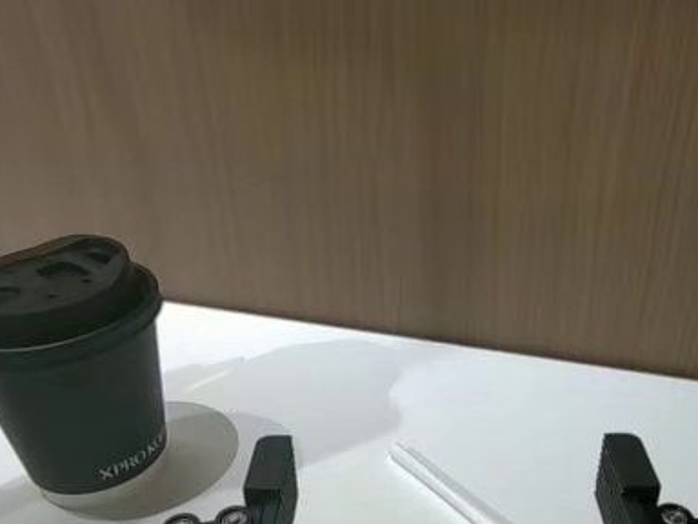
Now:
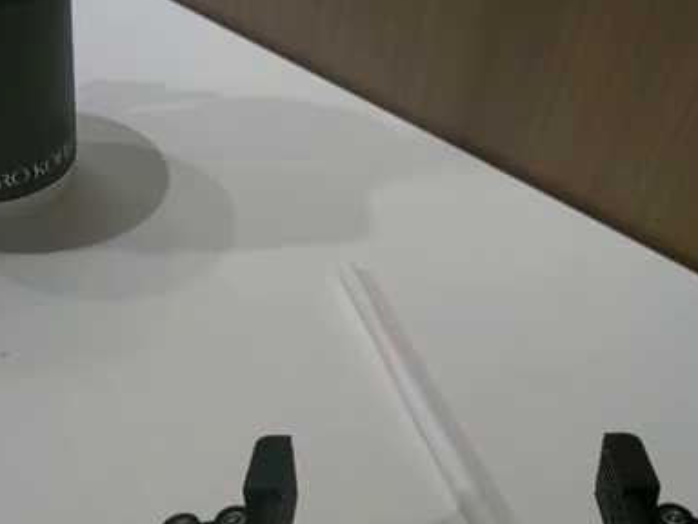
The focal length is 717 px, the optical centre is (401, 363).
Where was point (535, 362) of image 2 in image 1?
[560, 475]
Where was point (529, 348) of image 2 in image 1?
[552, 466]
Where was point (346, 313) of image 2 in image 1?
[408, 484]
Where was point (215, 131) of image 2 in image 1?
[254, 386]
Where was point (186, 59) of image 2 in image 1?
[209, 341]
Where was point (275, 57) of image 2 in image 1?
[274, 320]
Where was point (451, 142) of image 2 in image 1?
[430, 340]
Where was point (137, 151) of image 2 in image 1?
[204, 418]
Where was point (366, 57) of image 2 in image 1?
[347, 299]
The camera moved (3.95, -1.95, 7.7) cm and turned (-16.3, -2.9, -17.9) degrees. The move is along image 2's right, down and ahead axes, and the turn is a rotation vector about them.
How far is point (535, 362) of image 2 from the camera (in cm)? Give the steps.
Same point in image 1: (560, 475)
Lens distortion: small
Corrected for the turn = (560, 475) rotated by (16.3, 2.9, 17.9) degrees = (585, 322)
Parallax in x = 585 - 535 = 50 px
Pixels from centre = 585 - 401 = 184 px
Depth = (focal length * move right - pixels from centre * move ahead) / parallax = (717 * 3.95 - 184 * 7.7) / 50 = (2832.15 - 1416.8) / 50 = 1415.35 / 50 = 28.3 cm
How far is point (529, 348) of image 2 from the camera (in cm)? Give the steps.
Same point in image 1: (552, 466)
Lens distortion: small
Corrected for the turn = (552, 466) rotated by (16.3, 2.9, 17.9) degrees = (581, 311)
Parallax in x = 581 - 529 = 52 px
Pixels from centre = 581 - 401 = 180 px
Depth = (focal length * move right - pixels from centre * move ahead) / parallax = (717 * 3.95 - 180 * 7.7) / 52 = (2832.15 - 1386) / 52 = 1446.15 / 52 = 27.8 cm
